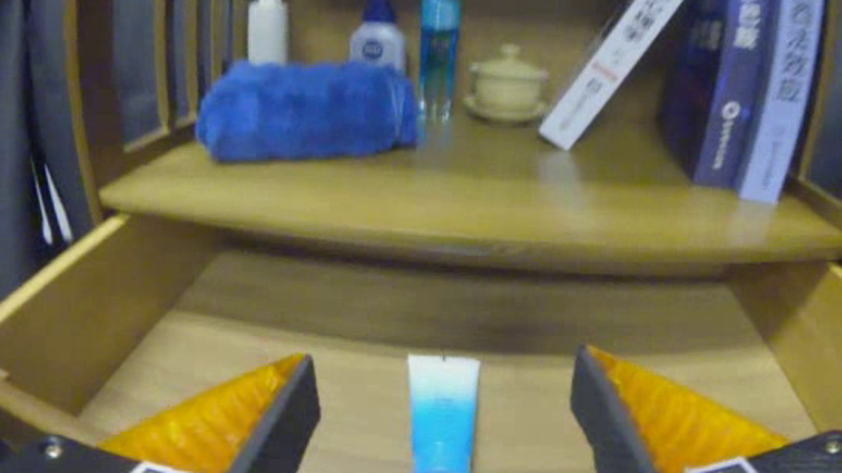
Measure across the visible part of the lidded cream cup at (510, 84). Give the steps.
Real size ≈ 8.2 cm
Edges: (471, 80), (548, 88)
Apparent size = √((548 − 471)² + (88 − 80)²) = 77 px
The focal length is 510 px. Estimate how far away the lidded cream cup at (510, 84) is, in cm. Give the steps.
Distance = focal length × real size ÷ apparent size = 510 × 8.2 ÷ 77 = 54.3 cm
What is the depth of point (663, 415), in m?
0.10
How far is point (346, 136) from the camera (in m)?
0.39
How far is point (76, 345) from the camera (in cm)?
23.6
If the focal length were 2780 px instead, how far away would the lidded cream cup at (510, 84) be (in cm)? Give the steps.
Distance = focal length × real size ÷ apparent size = 2780 × 8.2 ÷ 77 = 296.1 cm
